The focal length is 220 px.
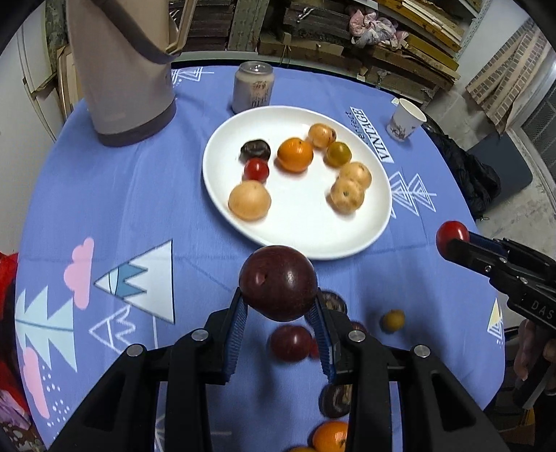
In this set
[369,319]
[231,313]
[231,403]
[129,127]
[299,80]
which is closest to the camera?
[231,313]

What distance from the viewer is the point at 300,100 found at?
40.4 cm

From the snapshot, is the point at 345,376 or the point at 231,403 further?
the point at 231,403

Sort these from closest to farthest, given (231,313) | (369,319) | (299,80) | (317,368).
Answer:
(231,313) < (317,368) < (369,319) < (299,80)

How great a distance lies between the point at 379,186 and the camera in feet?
0.98

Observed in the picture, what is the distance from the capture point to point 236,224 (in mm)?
215

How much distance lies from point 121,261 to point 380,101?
0.67 metres

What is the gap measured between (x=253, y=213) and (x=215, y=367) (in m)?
0.18

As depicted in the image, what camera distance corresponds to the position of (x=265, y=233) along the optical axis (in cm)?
24.4

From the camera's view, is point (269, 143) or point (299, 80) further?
point (299, 80)

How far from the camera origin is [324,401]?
170mm

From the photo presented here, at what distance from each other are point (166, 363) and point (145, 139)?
34.5 centimetres

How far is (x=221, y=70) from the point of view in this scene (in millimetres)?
405

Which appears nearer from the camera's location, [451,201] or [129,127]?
[129,127]

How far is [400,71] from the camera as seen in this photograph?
978mm

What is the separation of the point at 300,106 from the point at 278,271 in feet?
1.29

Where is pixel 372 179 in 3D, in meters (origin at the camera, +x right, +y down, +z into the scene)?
(0.143, -0.072, 0.312)

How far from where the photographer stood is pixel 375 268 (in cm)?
26.5

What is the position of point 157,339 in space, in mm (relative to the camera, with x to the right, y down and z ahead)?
(-122, 112, 180)

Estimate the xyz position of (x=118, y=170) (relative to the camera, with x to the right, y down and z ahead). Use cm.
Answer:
(-23.2, -8.4, 25.6)

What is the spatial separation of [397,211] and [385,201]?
0.06m

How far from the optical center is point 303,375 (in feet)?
0.63

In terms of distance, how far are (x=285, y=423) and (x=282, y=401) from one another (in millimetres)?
27
